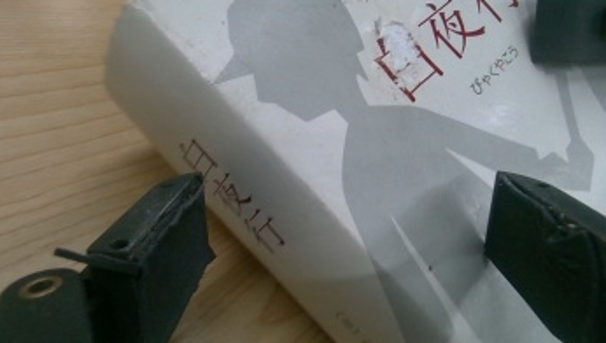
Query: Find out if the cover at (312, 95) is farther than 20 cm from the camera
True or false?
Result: false
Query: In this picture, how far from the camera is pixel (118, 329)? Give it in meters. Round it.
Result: 0.06 m
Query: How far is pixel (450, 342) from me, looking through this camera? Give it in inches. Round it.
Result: 3 in
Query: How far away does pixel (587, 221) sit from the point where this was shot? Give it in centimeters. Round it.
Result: 6 cm
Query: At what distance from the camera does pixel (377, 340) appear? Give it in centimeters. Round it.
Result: 10 cm
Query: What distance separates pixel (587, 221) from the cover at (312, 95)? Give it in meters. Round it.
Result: 0.06 m
